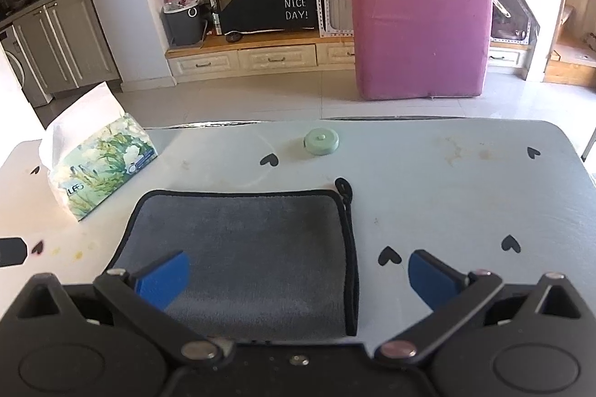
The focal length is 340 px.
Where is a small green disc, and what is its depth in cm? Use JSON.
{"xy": [322, 142], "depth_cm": 49.5}
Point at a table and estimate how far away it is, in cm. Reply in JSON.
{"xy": [499, 199], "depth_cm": 40.0}
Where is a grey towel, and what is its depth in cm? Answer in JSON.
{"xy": [249, 254], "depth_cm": 37.5}
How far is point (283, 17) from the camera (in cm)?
188.0
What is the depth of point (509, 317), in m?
0.072
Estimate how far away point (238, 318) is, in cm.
30.9
